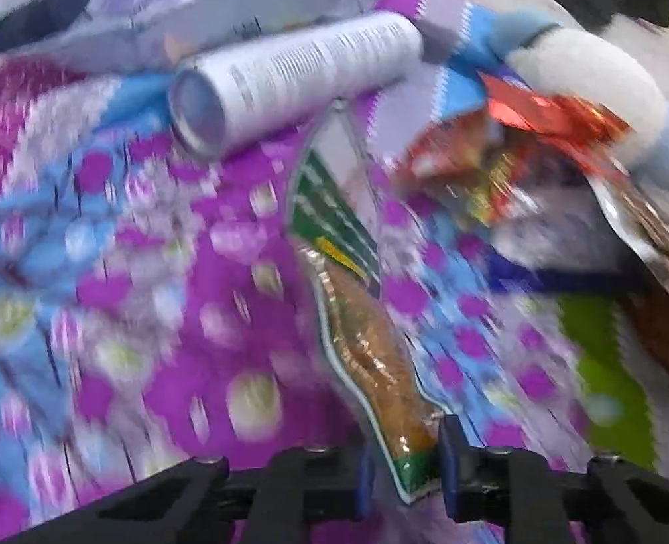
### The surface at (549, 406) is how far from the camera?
22.9 centimeters.

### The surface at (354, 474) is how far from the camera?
9.6 centimeters.

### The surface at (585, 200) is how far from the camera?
28.0 centimeters.

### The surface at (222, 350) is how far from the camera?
19.3 centimeters.

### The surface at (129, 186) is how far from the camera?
24.3 centimeters.

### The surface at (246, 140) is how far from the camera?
27.5 centimeters.

